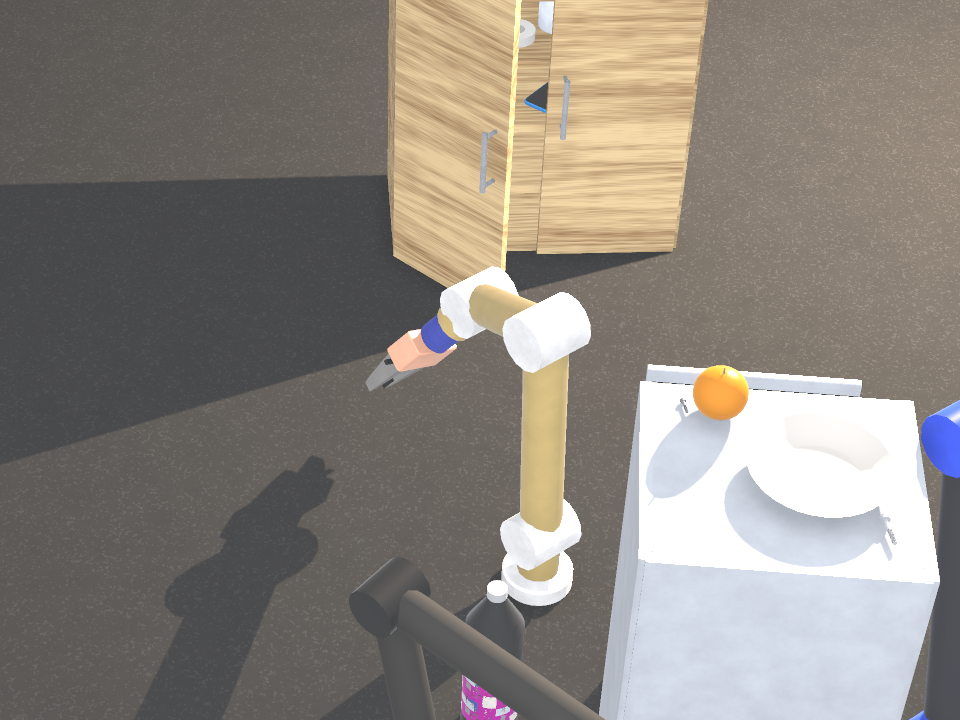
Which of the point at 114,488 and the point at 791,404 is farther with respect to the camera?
the point at 114,488

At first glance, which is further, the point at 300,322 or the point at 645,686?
the point at 300,322

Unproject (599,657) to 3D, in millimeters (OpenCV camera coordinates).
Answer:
(192, 477, 3127)

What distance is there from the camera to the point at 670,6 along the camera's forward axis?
354.5cm

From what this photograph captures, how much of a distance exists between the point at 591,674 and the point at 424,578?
839 mm

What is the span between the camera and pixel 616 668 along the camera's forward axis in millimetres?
2623

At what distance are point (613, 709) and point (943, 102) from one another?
2.215 m

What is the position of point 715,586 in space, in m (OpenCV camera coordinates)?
(0.282, 0.272, 2.339)

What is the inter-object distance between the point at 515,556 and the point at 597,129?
0.948 meters

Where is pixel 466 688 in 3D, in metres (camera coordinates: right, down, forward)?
(-0.020, 0.493, 2.928)

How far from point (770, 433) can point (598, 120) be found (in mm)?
1353

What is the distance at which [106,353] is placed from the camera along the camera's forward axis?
142.97 inches

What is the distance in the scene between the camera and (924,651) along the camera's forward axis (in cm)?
316.2

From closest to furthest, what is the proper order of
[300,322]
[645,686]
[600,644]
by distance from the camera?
[645,686]
[600,644]
[300,322]

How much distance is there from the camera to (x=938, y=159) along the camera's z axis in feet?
13.802

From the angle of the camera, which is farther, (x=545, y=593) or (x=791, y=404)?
(x=545, y=593)

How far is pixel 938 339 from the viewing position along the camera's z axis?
375.4 cm

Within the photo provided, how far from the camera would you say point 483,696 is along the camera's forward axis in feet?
9.547

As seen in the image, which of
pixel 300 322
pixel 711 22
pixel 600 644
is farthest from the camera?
pixel 711 22

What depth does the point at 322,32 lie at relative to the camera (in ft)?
14.749

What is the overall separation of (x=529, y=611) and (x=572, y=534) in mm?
153

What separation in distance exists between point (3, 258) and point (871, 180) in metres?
1.802

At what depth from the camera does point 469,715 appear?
9.704ft
